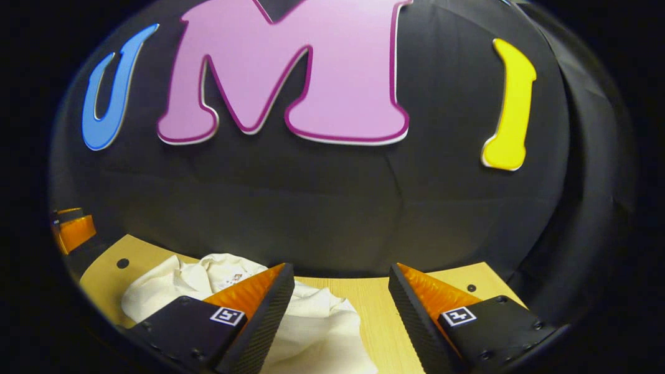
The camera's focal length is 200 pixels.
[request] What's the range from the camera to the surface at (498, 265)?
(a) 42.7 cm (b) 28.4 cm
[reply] a
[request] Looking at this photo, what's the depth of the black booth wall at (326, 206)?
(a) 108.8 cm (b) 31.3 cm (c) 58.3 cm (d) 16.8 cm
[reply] b
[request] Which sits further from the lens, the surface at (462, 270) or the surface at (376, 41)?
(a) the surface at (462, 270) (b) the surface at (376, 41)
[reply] a
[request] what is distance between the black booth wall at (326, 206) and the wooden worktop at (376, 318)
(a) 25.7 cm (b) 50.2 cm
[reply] a
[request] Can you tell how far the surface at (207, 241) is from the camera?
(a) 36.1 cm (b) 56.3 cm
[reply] a
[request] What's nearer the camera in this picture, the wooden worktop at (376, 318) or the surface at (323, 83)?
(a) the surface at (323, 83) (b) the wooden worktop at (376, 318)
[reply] a
